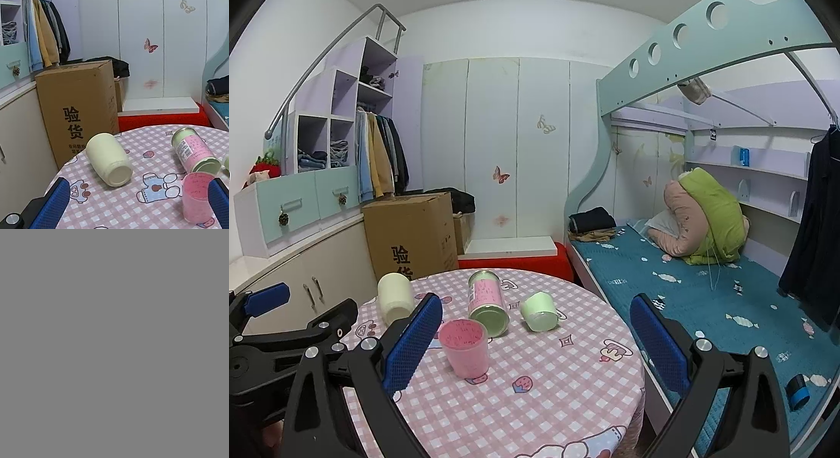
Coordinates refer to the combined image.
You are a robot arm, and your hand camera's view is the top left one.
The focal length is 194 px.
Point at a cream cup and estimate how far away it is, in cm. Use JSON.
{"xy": [109, 159], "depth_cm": 36.2}
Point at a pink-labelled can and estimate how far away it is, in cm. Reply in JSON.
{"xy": [194, 150], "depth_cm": 37.2}
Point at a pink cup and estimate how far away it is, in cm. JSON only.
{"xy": [197, 199], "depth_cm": 25.9}
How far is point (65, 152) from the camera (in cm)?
128.0
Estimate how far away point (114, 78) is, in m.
1.47
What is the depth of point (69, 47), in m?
1.51
